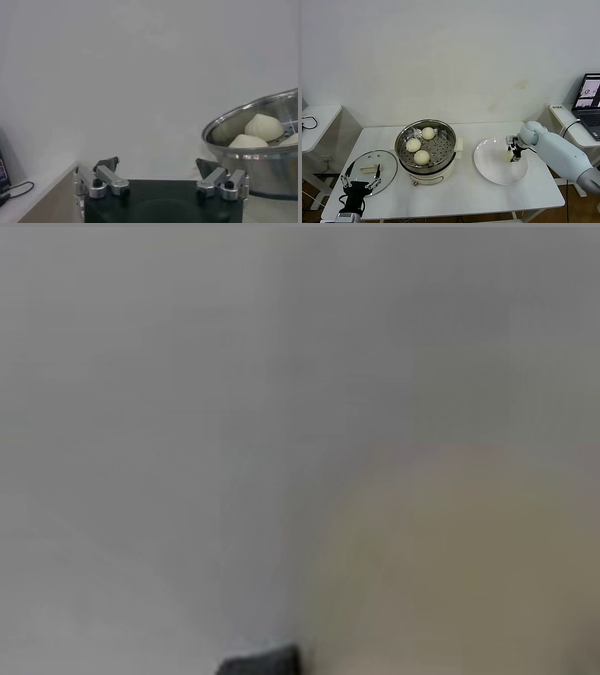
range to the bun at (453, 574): 9 inches
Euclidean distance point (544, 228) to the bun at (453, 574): 3 inches
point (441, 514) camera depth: 9 inches
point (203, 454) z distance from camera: 9 inches
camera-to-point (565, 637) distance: 9 inches
